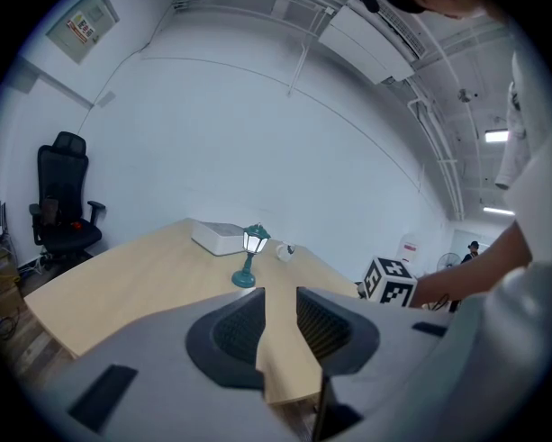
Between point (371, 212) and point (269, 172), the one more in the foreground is point (269, 172).
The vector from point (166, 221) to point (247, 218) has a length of 64.9 centimetres.
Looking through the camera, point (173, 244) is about 46.1 centimetres away.
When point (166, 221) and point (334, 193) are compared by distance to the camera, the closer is point (166, 221).
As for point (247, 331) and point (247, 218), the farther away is point (247, 218).
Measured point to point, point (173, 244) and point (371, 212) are 173.0 centimetres apart.
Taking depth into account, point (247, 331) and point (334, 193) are 129.4 centimetres apart.
